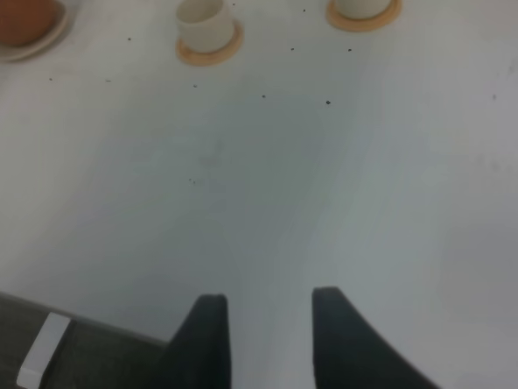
Operator: What is the lateral distance, with direction, from the gripper tips to the brown teapot in millimetres? Leave out the unit. Positive means right.
Robot: -193
Operator: If the end effector travels 200 millimeters straight along where it's pointed, does it stop short of the brown teapot? Answer yes or no.
Robot: yes
Operator: Is the brown teapot higher or lower than the gripper's aim point in the wrist camera, and by what distance in millimetres? Leave out the unit. Positive means down.
Robot: -42
